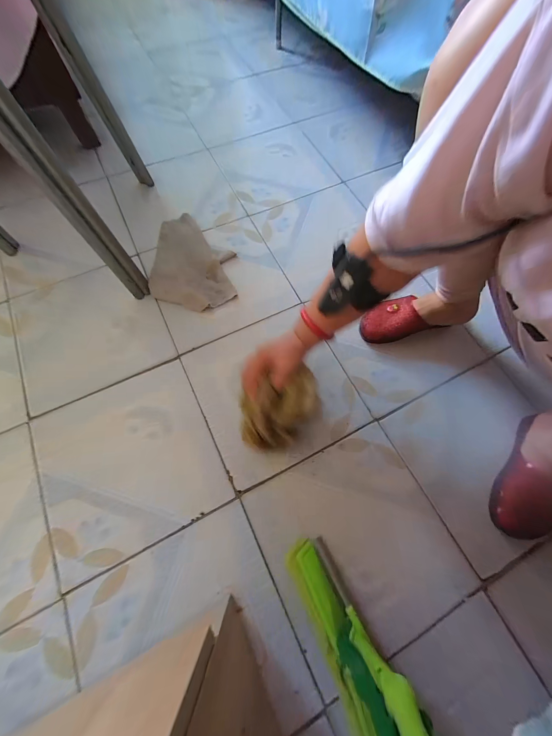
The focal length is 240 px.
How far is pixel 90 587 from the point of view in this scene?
0.376 metres

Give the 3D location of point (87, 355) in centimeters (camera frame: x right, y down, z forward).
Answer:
(-37.2, -2.5, 47.7)

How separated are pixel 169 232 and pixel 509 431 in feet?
2.732

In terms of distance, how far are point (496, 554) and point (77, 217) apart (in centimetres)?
85.3

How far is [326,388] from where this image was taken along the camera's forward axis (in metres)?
0.500

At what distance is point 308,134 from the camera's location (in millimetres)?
728

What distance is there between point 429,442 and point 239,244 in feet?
1.987

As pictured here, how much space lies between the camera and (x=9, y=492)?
417mm

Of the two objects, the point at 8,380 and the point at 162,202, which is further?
the point at 162,202

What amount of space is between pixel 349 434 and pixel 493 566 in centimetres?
29.0

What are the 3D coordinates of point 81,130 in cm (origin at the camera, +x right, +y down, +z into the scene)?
(-50.4, -61.5, 62.7)

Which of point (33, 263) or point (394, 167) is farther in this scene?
point (394, 167)

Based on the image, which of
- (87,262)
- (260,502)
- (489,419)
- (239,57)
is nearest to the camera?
(260,502)

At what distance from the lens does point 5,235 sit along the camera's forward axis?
53.9cm

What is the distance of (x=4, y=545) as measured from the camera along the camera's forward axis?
0.398 metres

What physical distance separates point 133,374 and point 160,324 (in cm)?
11.7

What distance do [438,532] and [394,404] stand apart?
0.731 feet

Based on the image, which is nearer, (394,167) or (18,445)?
(18,445)

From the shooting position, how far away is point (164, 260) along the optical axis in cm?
54.0

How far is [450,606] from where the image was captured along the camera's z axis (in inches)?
14.79

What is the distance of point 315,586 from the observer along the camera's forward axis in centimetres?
34.8

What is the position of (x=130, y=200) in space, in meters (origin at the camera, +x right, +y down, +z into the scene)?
(-0.402, -0.464, 0.671)

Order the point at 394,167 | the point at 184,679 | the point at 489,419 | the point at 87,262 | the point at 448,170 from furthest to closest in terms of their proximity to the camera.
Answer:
the point at 394,167 → the point at 87,262 → the point at 489,419 → the point at 184,679 → the point at 448,170
